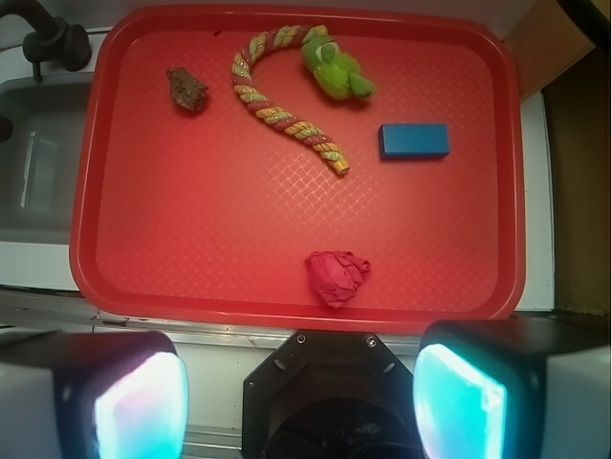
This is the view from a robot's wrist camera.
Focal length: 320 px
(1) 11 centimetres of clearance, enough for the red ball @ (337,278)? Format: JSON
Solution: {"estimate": true}
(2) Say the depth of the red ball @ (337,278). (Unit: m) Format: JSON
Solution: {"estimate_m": 0.254}
